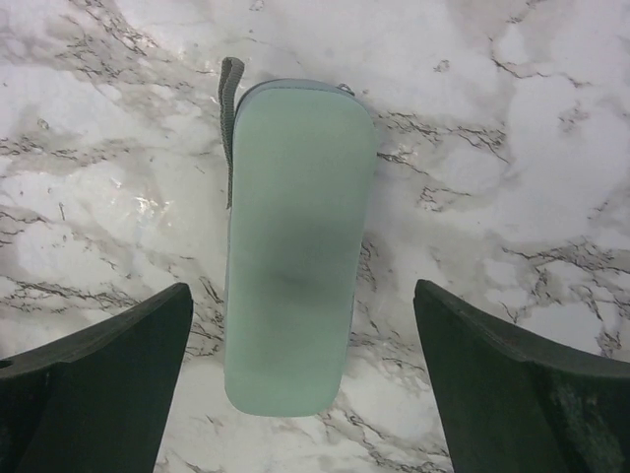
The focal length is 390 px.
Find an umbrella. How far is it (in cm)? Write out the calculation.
Pixel: (290, 256)
Edges: (228, 237), (361, 234)
Size in pixels = √((361 - 228)² + (237 - 234)²) = 133 px
True size ≈ 6.3 cm
Depth = focal length × true size / size in pixels = 390 × 6.3 / 133 = 18.5 cm
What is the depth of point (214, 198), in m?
0.23
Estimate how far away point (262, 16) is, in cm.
20.2
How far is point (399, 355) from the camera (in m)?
0.26
